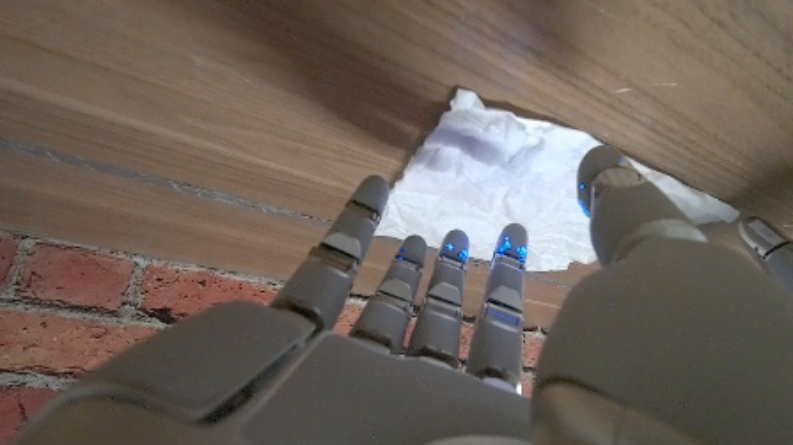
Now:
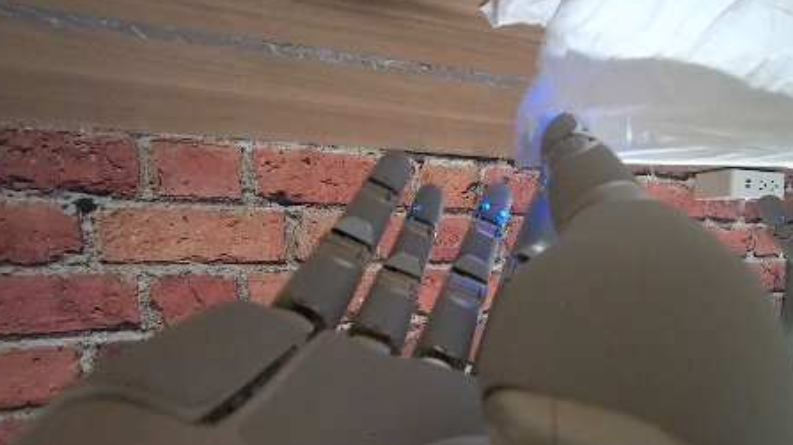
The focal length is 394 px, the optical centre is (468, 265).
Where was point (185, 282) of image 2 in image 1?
[14, 395]
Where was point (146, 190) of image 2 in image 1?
[8, 290]
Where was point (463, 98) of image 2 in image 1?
hidden
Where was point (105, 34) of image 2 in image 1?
[19, 152]
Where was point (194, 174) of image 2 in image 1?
[72, 281]
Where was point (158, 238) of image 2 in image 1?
[1, 342]
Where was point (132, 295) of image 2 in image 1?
out of view
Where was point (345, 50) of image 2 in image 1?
[239, 196]
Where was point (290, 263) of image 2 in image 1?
hidden
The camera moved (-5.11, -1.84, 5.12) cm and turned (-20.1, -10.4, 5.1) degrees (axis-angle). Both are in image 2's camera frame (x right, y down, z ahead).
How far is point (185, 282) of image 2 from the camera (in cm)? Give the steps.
Match in image 1: (14, 395)
Lens distortion: small, but non-square pixels can throw off triangulation
Depth by eye ≈ 44.3 cm
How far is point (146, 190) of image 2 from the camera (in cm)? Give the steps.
Match in image 1: (8, 290)
Lens distortion: small
Corrected for the turn = (8, 290) rotated by (20.1, 10.4, -5.1) degrees = (139, 189)
Disparity in x = 139 − 146 = -7 px, too small to triangulate
Depth by eye ≈ 42.5 cm
